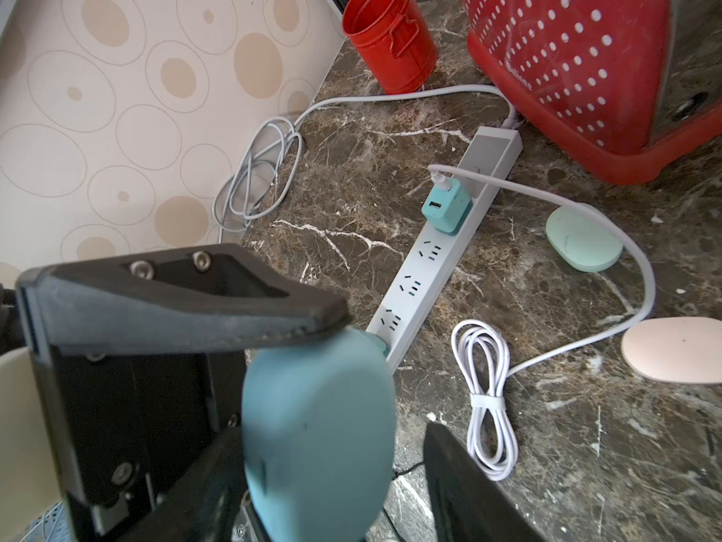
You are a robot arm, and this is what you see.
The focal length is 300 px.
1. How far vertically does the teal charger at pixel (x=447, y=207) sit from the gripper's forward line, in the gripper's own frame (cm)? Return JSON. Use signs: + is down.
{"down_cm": -0.9}
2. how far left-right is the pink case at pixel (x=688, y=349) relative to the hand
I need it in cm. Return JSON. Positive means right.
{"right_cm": 23.7}
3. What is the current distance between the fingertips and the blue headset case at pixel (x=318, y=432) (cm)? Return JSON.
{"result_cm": 2.5}
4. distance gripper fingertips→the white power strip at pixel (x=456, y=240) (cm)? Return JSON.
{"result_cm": 27.1}
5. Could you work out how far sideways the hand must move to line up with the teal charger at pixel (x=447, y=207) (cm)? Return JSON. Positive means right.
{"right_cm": 10.7}
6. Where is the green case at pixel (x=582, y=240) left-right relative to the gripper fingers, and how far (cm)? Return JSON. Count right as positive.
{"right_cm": 21.0}
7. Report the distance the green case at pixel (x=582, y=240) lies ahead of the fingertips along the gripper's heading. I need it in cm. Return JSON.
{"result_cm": 17.8}
